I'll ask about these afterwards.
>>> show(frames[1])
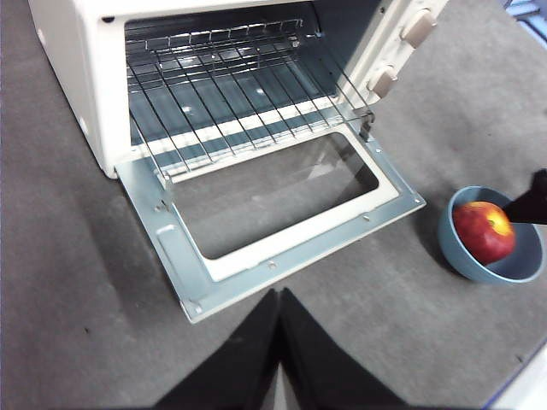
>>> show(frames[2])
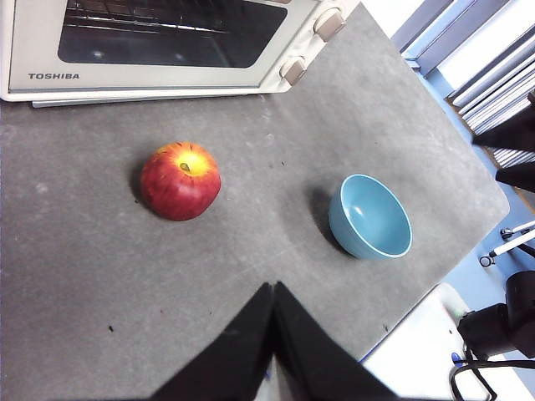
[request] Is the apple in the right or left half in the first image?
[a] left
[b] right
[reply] b
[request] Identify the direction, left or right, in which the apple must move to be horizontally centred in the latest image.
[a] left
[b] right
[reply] b
